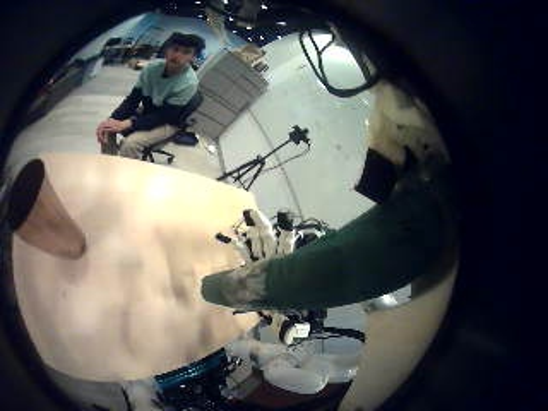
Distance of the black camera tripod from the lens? 63.1 centimeters
